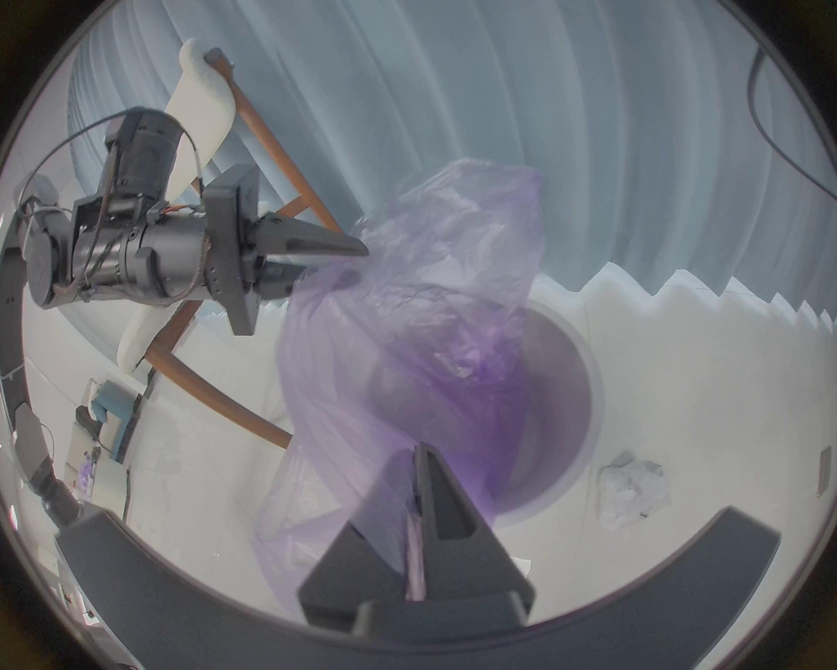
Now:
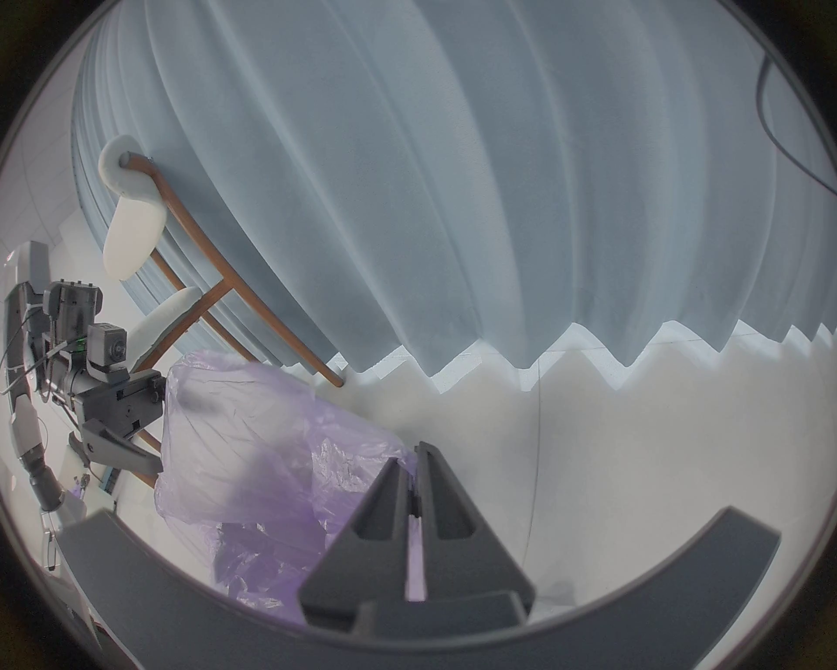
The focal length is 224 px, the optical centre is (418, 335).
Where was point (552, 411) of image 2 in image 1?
[599, 325]
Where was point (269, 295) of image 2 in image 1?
[338, 219]
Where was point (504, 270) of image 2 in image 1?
[577, 207]
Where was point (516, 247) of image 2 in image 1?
[591, 190]
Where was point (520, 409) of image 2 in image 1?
[573, 323]
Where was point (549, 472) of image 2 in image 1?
[602, 368]
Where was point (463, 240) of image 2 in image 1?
[542, 182]
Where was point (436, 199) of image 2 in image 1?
[528, 146]
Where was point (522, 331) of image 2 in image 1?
[580, 258]
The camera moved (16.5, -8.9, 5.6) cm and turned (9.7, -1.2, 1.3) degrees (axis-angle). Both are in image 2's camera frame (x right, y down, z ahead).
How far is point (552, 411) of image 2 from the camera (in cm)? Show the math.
Match in image 1: (599, 325)
Lens distortion: too large to triangulate
Depth by eye: about 32.5 cm
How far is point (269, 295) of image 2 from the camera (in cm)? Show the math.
Match in image 1: (338, 219)
Lens distortion: too large to triangulate
Depth by eye: about 45.7 cm
